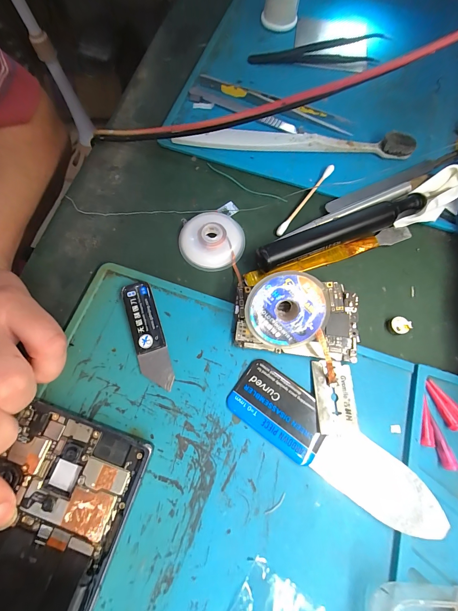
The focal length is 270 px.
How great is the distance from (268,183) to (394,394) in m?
0.165

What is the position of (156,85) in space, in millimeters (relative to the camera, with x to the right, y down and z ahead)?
(-63, -186, 222)

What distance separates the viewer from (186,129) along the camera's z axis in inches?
7.19

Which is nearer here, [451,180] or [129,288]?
[129,288]

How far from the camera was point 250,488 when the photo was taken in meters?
0.144

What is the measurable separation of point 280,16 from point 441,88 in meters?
0.154

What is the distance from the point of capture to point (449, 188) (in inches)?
7.58

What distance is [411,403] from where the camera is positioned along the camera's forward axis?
160mm

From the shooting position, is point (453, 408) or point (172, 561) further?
point (453, 408)

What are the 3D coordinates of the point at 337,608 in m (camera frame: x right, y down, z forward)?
(0.050, 0.142, 0.130)

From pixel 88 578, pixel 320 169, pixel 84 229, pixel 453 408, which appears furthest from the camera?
pixel 320 169

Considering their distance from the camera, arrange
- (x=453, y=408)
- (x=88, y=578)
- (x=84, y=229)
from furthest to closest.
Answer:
1. (x=84, y=229)
2. (x=453, y=408)
3. (x=88, y=578)

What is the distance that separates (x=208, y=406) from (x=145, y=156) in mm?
188

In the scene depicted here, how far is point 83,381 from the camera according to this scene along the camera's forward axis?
15.4cm

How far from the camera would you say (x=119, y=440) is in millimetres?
143

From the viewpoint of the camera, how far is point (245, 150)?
208 mm

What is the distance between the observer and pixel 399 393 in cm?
16.3

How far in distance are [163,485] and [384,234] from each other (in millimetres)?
210

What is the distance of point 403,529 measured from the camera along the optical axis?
0.458 ft

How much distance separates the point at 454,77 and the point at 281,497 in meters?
0.358

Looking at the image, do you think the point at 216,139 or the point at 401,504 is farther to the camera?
the point at 216,139

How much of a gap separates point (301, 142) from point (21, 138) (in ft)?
0.782

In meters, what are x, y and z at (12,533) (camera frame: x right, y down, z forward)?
(-0.103, 0.108, 0.125)
